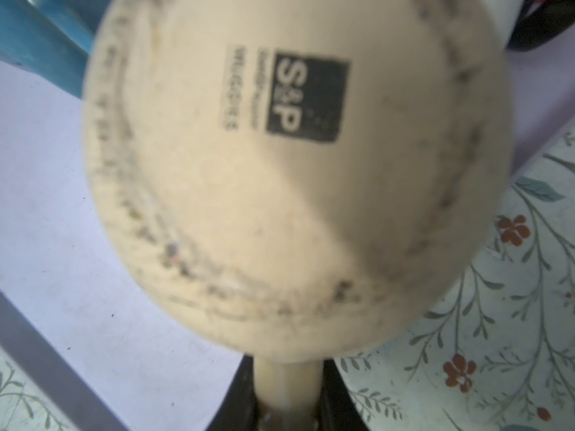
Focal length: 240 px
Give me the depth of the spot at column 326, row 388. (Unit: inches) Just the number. 2.7
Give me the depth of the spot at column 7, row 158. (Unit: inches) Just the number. 4.9
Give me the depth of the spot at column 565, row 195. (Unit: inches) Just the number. 4.8
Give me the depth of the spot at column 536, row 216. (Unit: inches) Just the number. 4.8
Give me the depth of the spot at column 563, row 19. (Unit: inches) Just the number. 3.2
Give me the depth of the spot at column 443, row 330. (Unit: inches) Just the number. 5.1
